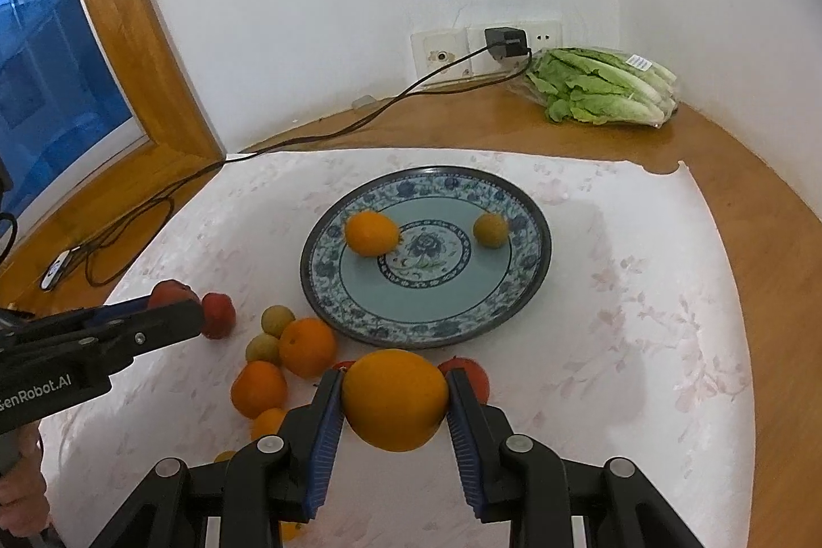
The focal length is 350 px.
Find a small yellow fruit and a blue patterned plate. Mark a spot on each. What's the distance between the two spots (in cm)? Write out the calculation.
Small yellow fruit: pixel (492, 231), depth ≈ 22.8 cm
Blue patterned plate: pixel (442, 289), depth ≈ 22.6 cm
Offset in the image plane ≈ 5.3 cm
Depth offset = 22.8 - 22.6 = 0.2 cm
Total distance = √(offset in the image plane² + depth offset²) = √(5.3² + 0.2²) = 5.3 cm
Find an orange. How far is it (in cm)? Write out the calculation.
Position in the image: (395, 394)
Edges: (343, 379), (442, 419)
Size in the image = √((442 - 343)² + (419 - 379)²) = 107 px
True size ≈ 3.4 cm
Distance = focal length · true size / size in the image = 350 · 3.4 / 107 = 11.1 cm
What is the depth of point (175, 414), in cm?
20.6
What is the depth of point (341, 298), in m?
0.232
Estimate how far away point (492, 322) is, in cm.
18.8
